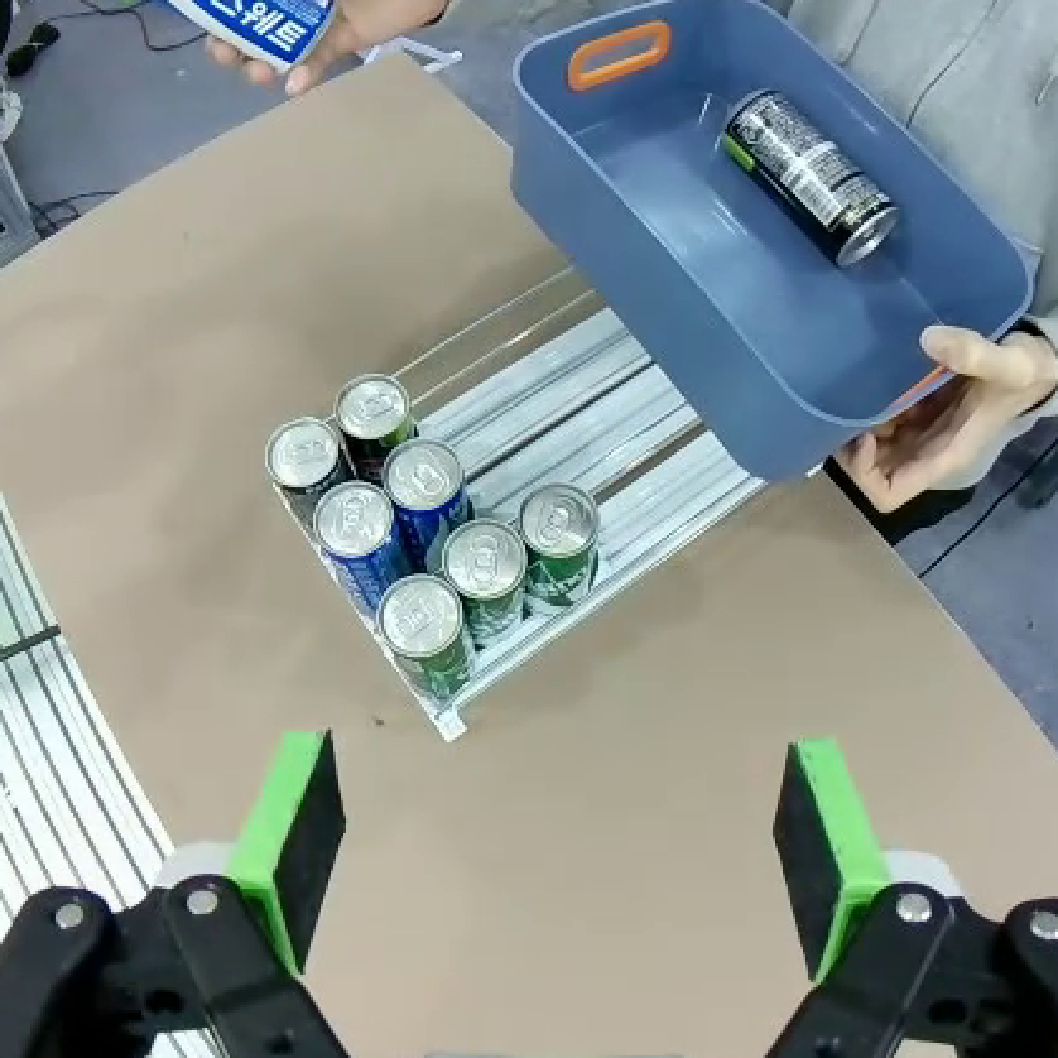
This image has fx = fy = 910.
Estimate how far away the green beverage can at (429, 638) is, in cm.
55.1
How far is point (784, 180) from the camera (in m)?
0.513
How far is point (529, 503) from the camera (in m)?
0.573
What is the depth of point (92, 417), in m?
0.754
